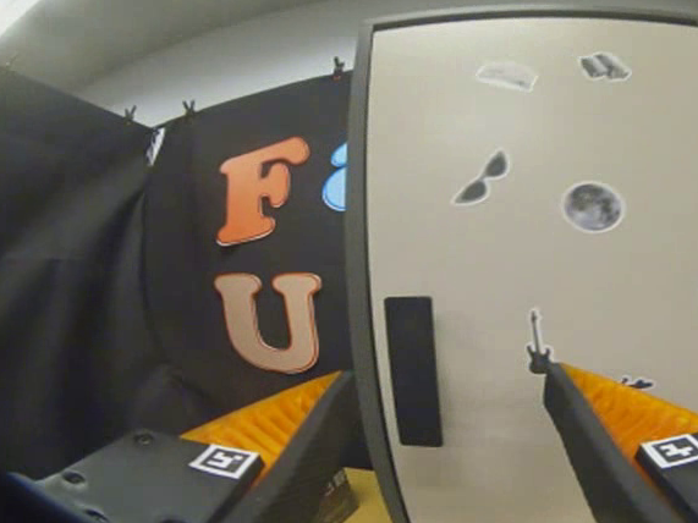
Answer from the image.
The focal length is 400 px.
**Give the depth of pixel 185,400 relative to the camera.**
39.8 inches.

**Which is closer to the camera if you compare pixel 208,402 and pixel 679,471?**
Pixel 679,471.

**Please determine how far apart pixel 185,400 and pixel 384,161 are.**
40.7 inches.

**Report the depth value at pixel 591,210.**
9.0 inches.

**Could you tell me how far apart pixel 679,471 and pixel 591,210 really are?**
8.7 inches.

